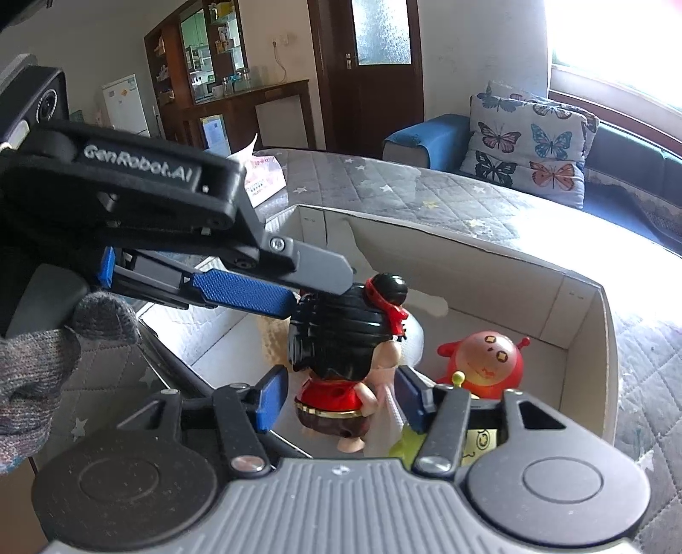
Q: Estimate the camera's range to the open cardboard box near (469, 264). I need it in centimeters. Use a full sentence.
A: From where the picture was taken, the open cardboard box near (469, 264) is about 22.7 centimeters away.
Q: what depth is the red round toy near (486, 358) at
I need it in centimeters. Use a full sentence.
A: The red round toy near (486, 358) has a depth from the camera of 16.4 centimeters.
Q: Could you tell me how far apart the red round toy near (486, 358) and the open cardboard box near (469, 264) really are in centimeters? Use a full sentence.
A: As the crow flies, the red round toy near (486, 358) to the open cardboard box near (469, 264) is 8.8 centimeters.
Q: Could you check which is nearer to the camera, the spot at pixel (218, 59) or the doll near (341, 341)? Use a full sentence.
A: In this photo, of the spot at pixel (218, 59) and the doll near (341, 341), the one closer to the camera is the doll near (341, 341).
